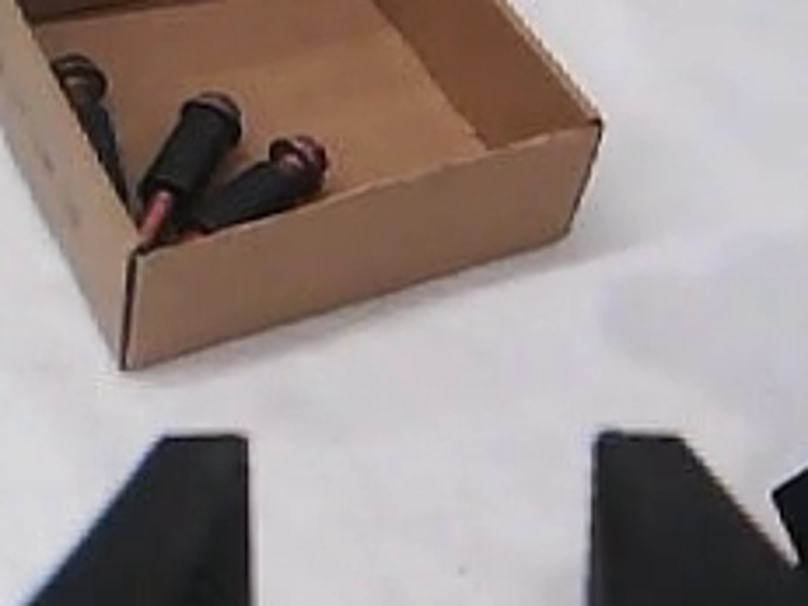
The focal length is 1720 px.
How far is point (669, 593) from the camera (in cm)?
9.2
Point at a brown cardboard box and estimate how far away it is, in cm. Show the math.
Position in the image: (351, 246)
Opposite edges: (14, 153), (510, 4)
Span in pixels = sqrt((510 - 14)^2 + (153 - 4)^2) = 518 px
Actual span ≈ 15.7 cm
Distance = focal length * actual span / span in pixels = 1720 * 15.7 / 518 = 52.1 cm
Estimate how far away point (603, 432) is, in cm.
47.9
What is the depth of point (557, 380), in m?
0.491
